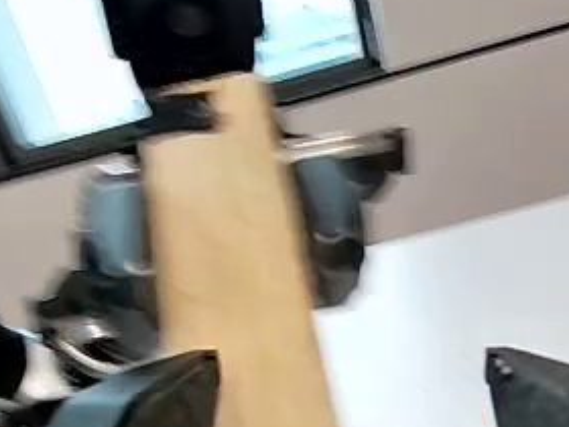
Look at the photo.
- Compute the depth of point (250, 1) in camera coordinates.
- 21.7 centimetres
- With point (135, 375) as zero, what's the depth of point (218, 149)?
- 7.2 centimetres
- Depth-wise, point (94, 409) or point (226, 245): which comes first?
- point (94, 409)
